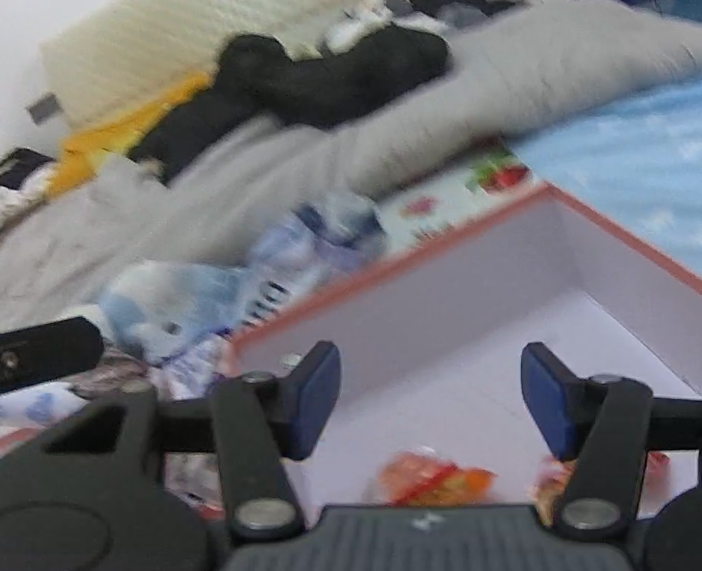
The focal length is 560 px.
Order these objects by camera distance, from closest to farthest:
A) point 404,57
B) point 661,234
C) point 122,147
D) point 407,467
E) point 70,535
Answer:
point 70,535, point 407,467, point 661,234, point 404,57, point 122,147

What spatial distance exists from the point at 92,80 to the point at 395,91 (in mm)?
1566

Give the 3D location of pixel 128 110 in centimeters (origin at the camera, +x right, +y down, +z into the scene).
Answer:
(-88.1, -64.5, 195.2)

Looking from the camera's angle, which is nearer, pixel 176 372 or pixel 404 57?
pixel 176 372

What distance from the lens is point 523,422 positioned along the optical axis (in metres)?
0.41

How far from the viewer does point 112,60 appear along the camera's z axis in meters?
1.86

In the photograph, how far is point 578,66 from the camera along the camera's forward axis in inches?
28.68

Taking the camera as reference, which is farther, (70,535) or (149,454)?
(149,454)

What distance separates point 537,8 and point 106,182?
41.15 inches

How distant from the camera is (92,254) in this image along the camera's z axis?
91.1 cm

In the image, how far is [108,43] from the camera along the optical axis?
1.83 meters

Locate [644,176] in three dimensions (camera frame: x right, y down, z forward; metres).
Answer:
(0.343, -0.124, 0.578)

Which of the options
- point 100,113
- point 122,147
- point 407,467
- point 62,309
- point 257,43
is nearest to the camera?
point 407,467

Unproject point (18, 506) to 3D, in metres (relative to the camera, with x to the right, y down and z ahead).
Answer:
(-0.043, 0.029, 0.057)

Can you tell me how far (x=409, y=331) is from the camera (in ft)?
1.60

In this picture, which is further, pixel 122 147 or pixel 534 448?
pixel 122 147

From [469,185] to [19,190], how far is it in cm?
191.8

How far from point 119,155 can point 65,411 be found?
85.8 centimetres

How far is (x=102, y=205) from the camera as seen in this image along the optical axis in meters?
1.14

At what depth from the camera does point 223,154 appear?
3.056 feet

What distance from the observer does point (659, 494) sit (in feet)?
0.95

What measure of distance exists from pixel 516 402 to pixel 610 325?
4.25 inches

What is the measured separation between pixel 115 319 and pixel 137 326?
0.03m
